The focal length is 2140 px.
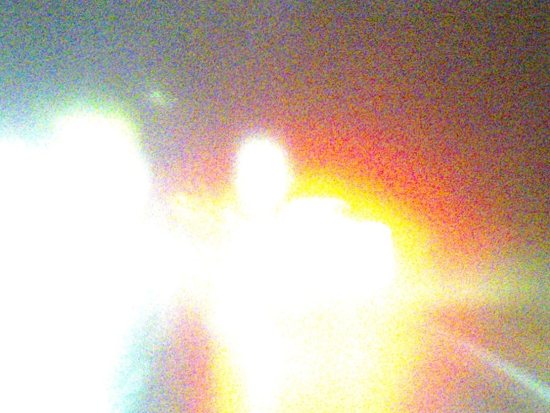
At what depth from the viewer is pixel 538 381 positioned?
69.1 feet

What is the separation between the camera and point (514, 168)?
55279 mm

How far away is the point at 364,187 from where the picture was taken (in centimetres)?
7826

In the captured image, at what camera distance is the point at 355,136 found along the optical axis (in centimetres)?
7852

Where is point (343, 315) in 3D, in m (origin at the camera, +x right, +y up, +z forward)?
(0.91, -1.42, 28.27)

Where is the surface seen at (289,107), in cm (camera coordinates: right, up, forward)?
(51, 355, 7825)

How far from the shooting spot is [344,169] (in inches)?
3084

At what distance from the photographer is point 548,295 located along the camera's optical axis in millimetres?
23471

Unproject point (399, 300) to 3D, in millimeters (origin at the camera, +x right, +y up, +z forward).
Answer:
(1643, -1238, 28342)

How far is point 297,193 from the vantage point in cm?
7835

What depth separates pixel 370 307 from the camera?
92.6ft

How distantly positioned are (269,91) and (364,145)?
3990 millimetres

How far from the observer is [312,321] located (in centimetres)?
2818
